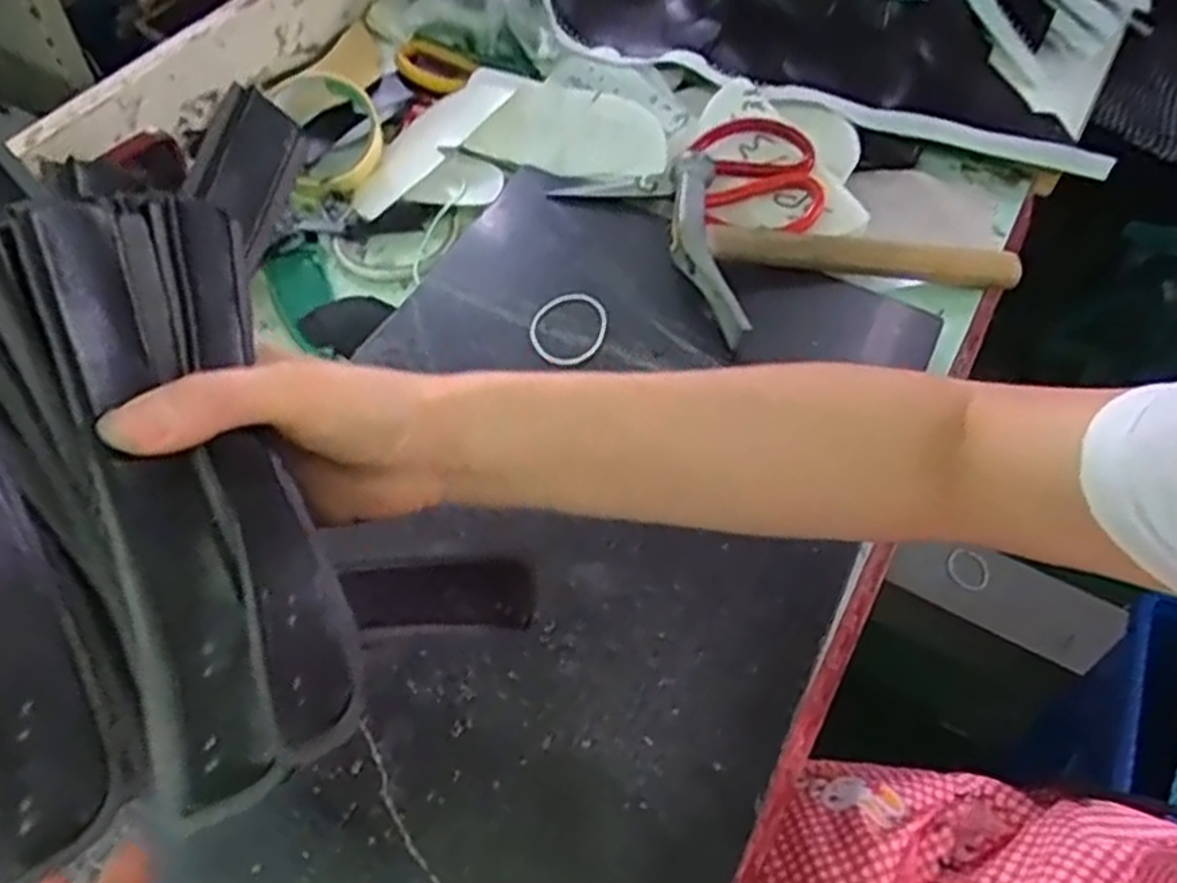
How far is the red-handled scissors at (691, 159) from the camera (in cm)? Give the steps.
Opposite edges: (549, 191), (815, 223)
Real size across the line of sight ≈ 18.2 cm
Apparent size = √((815 − 549)² + (223 − 191)²) = 268 px
Focal length ≈ 900 px
Depth = focal length × real size / apparent size = 900 × 18.2 / 268 = 61.1 cm
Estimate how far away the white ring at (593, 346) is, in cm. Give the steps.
Opposite edges: (528, 330), (607, 330)
Real size across the line of sight ≈ 4.8 cm
Apparent size = 607 − 528 = 79 px
Depth = focal length × real size / apparent size = 900 × 4.8 / 79 = 54.7 cm
